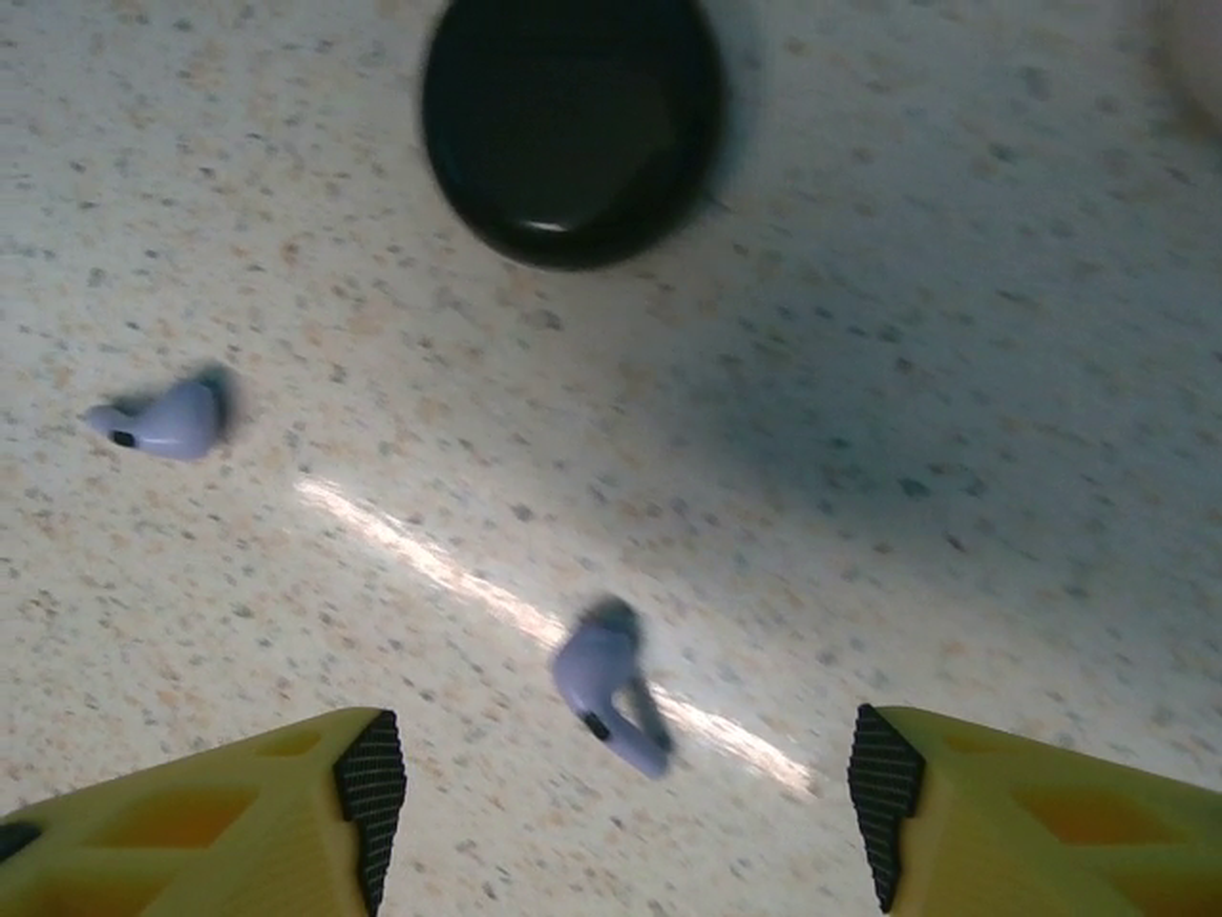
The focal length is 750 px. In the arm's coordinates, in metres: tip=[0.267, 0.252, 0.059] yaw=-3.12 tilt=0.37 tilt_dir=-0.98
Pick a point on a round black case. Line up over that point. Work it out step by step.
Round black case: pixel (575, 125)
Going straight down, the gripper lands at: (677, 610)
Gap right in the image ≈ -0.012 m
Gap up in the image ≈ 0.082 m
Image right, in the arm's axes = (cos(yaw), sin(yaw)) = (cos(-3.12), sin(-3.12)) = (-1.000, -0.022)
Image up, in the arm's axes = (-sin(yaw), cos(yaw)) = (0.022, -1.000)
Move = gap right × image right + gap up × image up = -0.012 × (-1.000, -0.022) + 0.082 × (0.022, -1.000) = (0.014, -0.082) m
Goal = tip + move = (0.267, 0.252) + (0.014, -0.082) = (0.281, 0.170) m
Length of the move = √(0.014² + (-0.082)²) = 0.083 m
Already lined up (within 0.02 m)? 0.083 ≥ 0.02, so no
